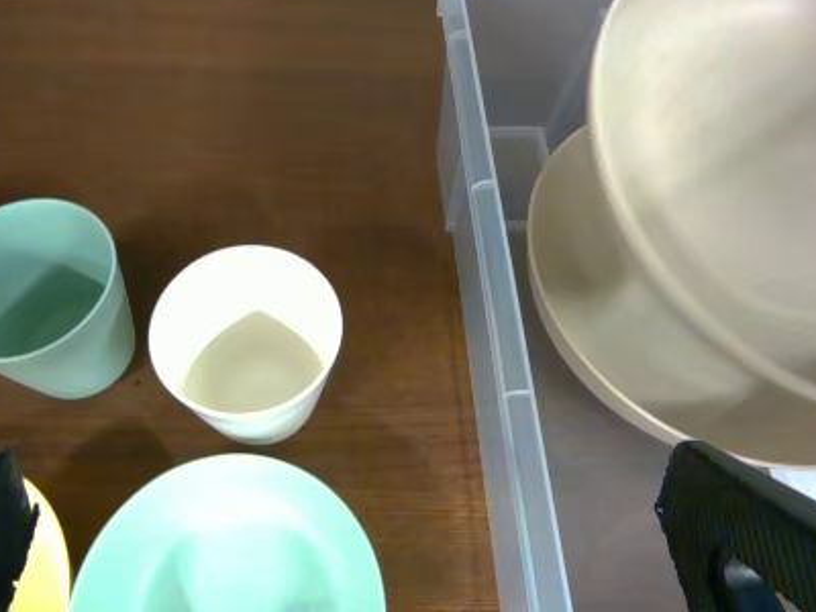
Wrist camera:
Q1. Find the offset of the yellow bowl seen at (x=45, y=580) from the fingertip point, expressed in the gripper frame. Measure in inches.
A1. Left by 5.2 in, down by 7.2 in, forward by 4.7 in

